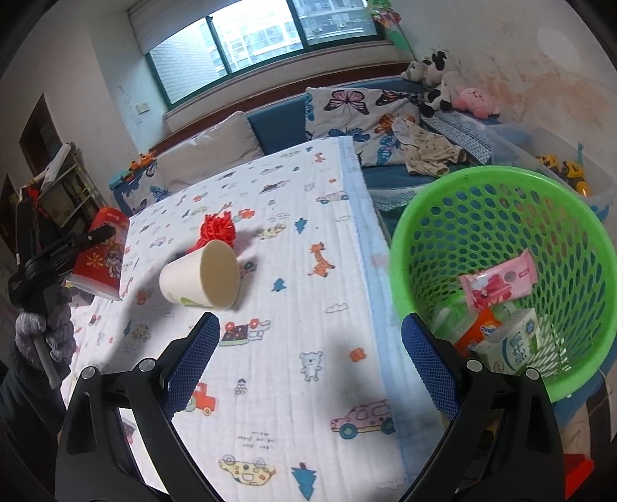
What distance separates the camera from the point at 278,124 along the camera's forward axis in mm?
1142

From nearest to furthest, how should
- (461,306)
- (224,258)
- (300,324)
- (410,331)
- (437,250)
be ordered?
(410,331) < (300,324) < (224,258) < (437,250) < (461,306)

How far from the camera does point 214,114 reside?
134.9cm

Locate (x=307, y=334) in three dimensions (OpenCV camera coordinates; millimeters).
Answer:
(-2, 76, 201)

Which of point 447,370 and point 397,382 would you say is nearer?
point 447,370

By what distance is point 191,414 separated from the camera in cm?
16.4

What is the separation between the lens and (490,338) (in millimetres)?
236

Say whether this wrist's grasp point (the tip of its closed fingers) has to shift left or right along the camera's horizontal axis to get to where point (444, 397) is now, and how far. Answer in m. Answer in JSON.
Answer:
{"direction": "right", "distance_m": 0.046}

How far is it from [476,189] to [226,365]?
1.148ft

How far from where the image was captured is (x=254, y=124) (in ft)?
3.748

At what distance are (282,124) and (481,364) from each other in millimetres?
1306

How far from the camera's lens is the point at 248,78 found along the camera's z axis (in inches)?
58.92

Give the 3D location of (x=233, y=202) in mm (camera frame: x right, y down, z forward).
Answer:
(-147, -89, 433)

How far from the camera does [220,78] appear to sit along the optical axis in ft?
5.149

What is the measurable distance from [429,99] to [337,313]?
126.4 cm

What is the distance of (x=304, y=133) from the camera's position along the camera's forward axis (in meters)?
1.162

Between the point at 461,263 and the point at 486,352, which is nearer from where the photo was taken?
the point at 486,352

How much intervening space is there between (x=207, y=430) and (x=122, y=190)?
5.789 ft

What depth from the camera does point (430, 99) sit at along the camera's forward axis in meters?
0.942

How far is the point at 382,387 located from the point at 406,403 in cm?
2.3

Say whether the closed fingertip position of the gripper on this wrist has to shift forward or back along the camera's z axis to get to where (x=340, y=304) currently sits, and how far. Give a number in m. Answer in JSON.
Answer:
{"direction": "forward", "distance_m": 0.084}

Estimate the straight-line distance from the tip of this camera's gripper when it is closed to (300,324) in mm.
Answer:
89

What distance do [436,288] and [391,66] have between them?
5.053 feet

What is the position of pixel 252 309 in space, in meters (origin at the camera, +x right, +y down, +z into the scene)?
(-0.061, 0.063, 0.239)

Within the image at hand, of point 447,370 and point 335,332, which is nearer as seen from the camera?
point 447,370

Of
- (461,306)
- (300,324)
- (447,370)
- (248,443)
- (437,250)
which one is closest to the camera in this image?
(447,370)

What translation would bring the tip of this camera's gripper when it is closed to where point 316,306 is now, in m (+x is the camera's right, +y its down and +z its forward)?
(0.004, 0.017, 0.092)
